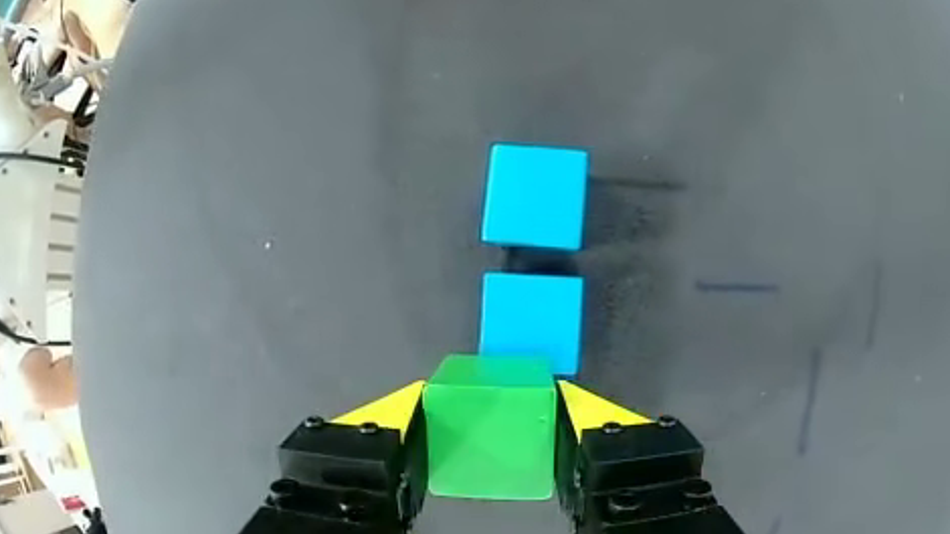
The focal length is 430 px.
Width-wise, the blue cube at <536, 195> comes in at 3.0 centimeters.
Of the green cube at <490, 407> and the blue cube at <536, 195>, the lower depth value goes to the green cube.
